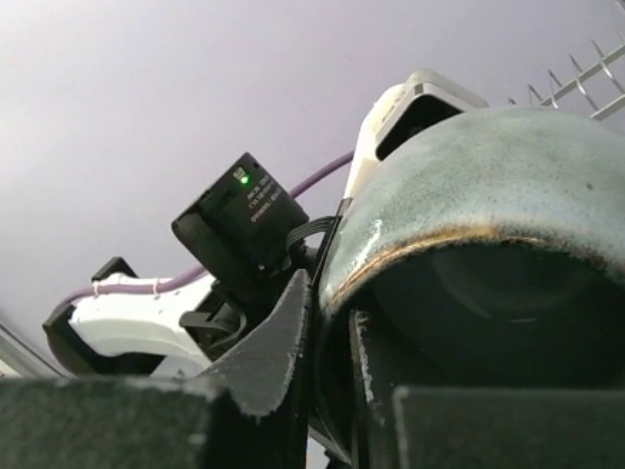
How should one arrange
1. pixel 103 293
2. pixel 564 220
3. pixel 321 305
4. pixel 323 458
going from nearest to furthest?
pixel 564 220 → pixel 321 305 → pixel 103 293 → pixel 323 458

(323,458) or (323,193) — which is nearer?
(323,458)

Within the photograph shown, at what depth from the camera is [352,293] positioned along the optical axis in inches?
4.45

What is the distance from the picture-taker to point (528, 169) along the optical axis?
10.9cm

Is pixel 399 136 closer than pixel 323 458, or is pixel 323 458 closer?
pixel 399 136

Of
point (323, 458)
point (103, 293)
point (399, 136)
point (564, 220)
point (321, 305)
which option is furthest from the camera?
point (323, 458)

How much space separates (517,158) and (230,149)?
2.370 ft

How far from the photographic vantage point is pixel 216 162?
81.1 centimetres

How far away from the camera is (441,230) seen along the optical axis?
0.339ft

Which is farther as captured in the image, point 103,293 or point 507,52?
point 507,52

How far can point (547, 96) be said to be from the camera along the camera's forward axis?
33.05 inches

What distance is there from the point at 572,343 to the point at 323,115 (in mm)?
695

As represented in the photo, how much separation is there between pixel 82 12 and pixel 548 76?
0.677 meters

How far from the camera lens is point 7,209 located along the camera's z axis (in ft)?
2.618

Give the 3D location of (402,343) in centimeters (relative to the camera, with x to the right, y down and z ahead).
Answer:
(1.6, 1.9, 9.9)

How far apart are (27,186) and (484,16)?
69.8 centimetres

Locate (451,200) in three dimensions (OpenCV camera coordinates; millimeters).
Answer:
(27, -7, 108)

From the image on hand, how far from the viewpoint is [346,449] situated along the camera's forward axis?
126 millimetres

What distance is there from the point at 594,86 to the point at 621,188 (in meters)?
0.860

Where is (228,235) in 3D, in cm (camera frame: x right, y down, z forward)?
(-4.5, 0.0, 30.6)

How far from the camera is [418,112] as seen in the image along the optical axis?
25.4cm

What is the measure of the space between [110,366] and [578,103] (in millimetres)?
753

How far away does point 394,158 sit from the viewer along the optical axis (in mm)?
135
